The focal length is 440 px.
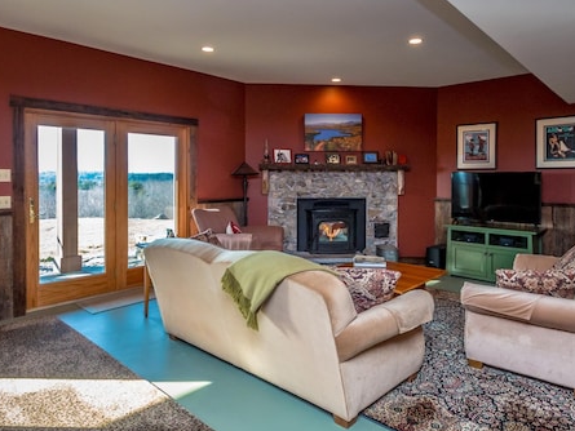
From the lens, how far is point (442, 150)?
6420 mm

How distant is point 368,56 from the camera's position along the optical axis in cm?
499

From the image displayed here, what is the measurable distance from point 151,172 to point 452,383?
168 inches

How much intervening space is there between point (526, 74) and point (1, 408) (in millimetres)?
6369

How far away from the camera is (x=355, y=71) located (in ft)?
18.8

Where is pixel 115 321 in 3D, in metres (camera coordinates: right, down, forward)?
(-1.60, 1.00, 4.26)

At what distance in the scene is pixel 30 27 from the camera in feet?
14.1

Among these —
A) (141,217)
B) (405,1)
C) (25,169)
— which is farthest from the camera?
(141,217)

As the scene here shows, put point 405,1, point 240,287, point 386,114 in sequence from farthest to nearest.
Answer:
point 386,114 → point 405,1 → point 240,287

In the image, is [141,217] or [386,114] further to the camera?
[386,114]

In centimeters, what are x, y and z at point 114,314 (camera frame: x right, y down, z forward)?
(-171, 97, 449)

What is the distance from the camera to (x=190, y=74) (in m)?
5.85

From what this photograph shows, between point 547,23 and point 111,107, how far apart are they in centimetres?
438

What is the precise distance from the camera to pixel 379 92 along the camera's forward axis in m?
6.57

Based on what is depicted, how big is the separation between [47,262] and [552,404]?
15.5ft

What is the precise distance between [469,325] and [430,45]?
118 inches

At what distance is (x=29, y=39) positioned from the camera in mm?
4450

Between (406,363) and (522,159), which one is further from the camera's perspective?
(522,159)

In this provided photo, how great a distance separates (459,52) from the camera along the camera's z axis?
4.71m

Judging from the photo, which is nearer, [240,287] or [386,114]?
[240,287]

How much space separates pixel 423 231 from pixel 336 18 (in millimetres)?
3868

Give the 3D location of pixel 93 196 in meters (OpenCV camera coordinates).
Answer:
(-2.18, -0.22, 5.10)

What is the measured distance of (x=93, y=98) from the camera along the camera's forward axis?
16.2ft
